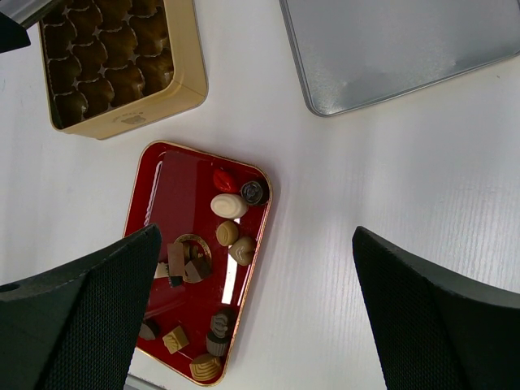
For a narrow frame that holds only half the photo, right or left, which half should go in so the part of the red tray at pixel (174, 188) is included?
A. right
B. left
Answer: B.
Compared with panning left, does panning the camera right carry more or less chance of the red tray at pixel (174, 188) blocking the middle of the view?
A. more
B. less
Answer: B.
